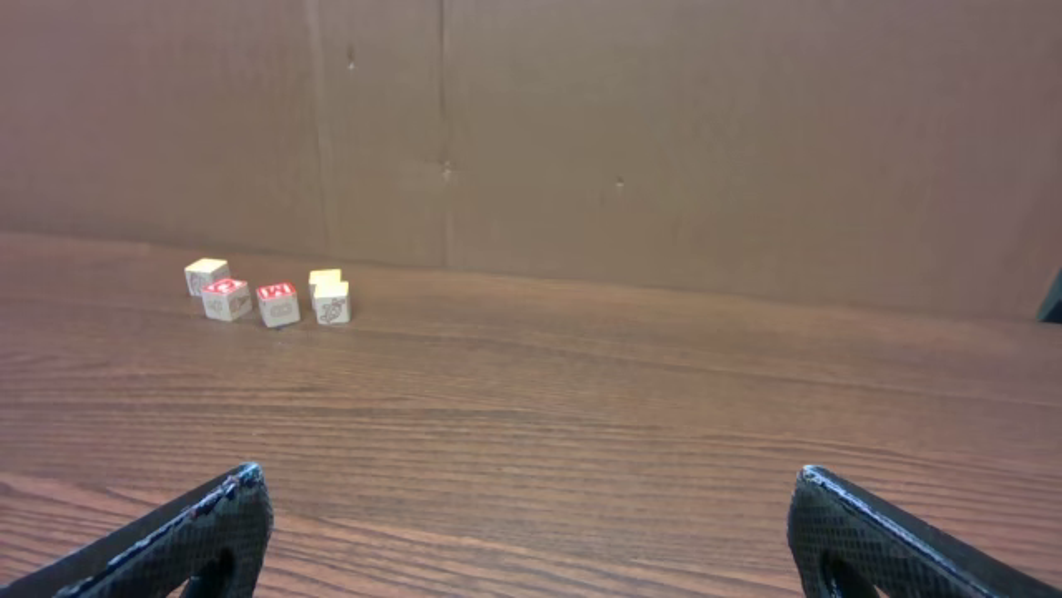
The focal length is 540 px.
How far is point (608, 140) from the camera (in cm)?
55.6
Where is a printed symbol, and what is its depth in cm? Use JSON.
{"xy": [329, 313], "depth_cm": 51.2}
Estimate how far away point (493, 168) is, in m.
0.585
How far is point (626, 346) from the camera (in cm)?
50.1
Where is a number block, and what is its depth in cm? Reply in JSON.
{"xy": [226, 293], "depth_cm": 50.3}
